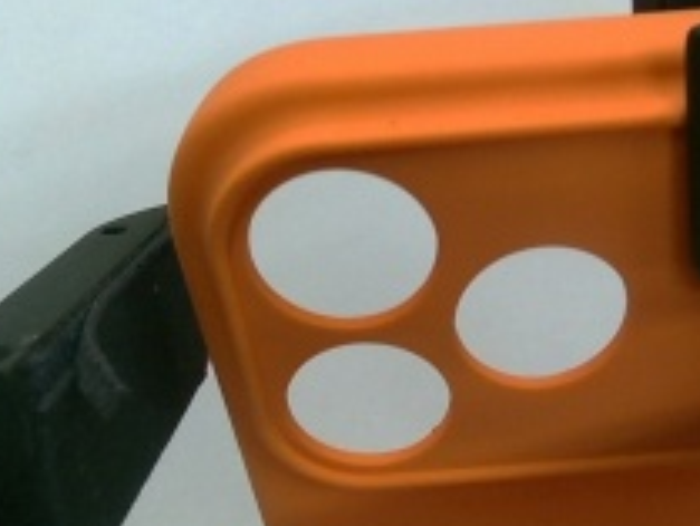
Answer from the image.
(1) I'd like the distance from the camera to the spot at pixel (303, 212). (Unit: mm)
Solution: 255 millimetres
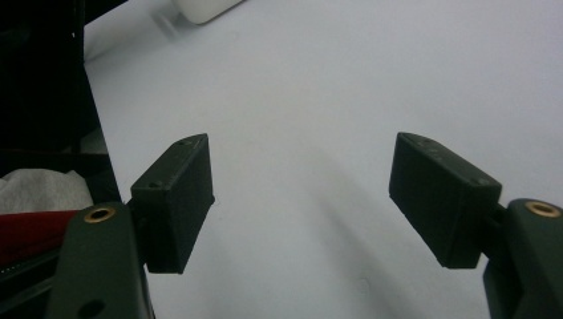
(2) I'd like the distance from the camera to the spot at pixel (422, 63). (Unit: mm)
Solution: 215 millimetres
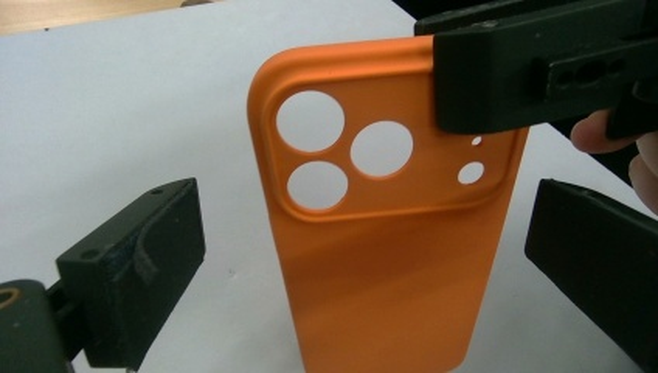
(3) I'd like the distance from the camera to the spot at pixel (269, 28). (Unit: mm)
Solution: 355 millimetres
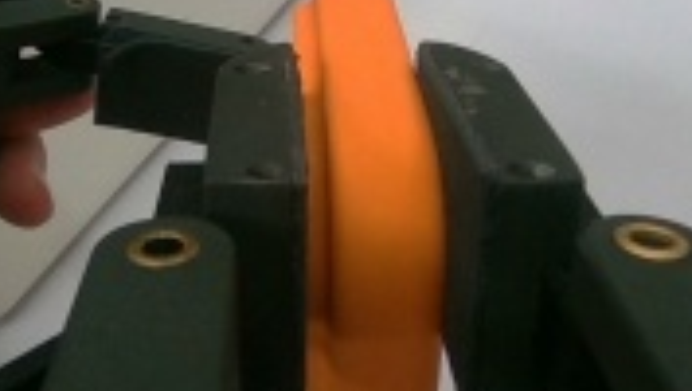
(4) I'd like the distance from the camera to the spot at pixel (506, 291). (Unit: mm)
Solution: 79 millimetres
